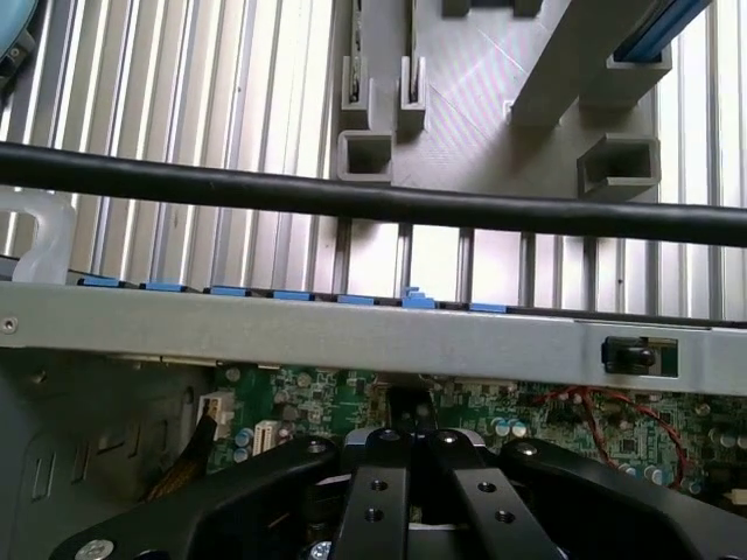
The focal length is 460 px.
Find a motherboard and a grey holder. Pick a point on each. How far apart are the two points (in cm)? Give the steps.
Motherboard: pixel (683, 442), depth: about 25.6 cm
Grey holder: pixel (621, 166), depth: about 27.4 cm
Difference across the image: about 16.3 cm
Depth difference = 27.4 - 25.6 = 1.8 cm
Total distance = sqrt(difference across the image^2 + depth difference^2) = sqrt(16.3^2 + 1.8^2) = 16.4 cm
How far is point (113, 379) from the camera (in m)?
0.178
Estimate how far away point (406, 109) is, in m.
0.274
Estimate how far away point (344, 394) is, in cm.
26.5
